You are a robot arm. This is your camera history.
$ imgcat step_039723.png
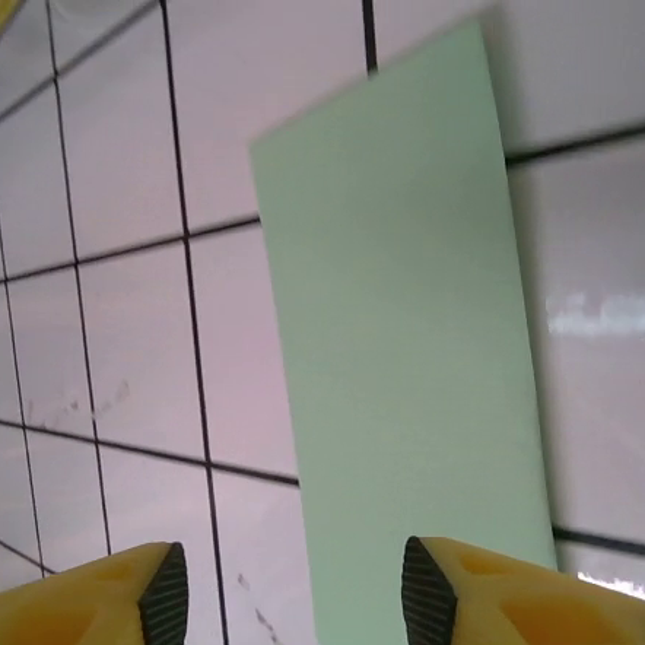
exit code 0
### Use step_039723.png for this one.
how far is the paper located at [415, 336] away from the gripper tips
102 mm

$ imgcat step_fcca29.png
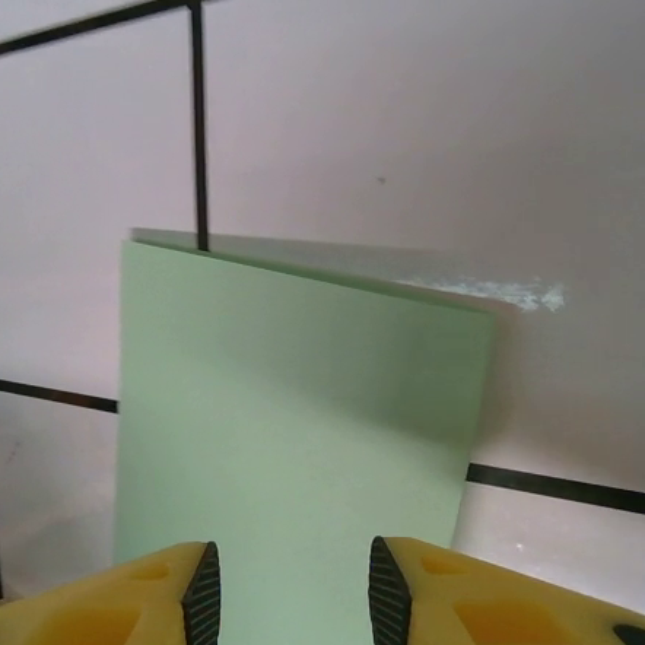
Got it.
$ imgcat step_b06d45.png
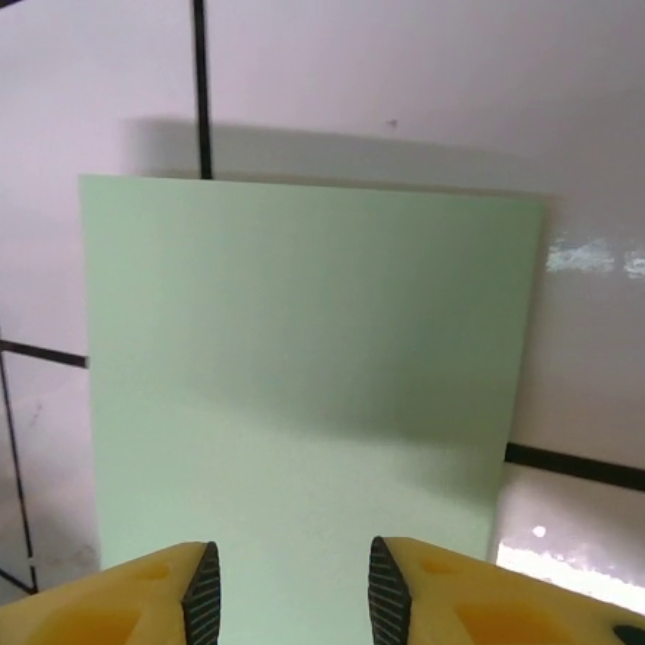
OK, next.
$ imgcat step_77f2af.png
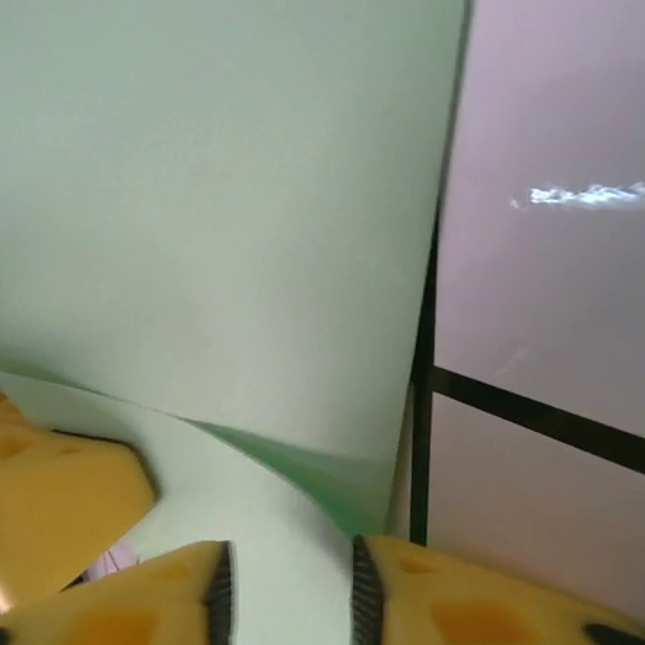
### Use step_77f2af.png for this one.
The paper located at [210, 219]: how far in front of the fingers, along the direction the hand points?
33 mm

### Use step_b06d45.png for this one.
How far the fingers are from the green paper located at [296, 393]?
44 mm

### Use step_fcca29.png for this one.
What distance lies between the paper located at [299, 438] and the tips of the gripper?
44 mm

